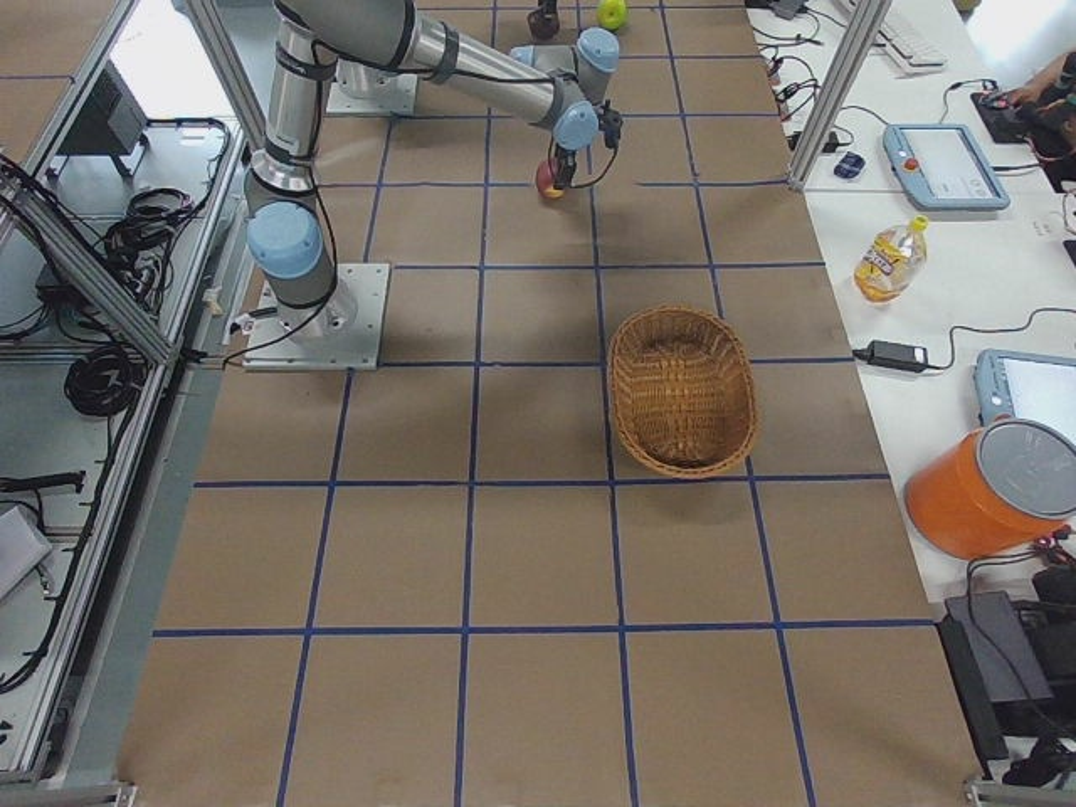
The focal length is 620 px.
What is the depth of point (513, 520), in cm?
103.0
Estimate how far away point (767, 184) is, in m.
1.407
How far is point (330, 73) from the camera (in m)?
0.952
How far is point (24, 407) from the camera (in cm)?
187.4
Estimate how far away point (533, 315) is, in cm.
123.7
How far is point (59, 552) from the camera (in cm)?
165.4
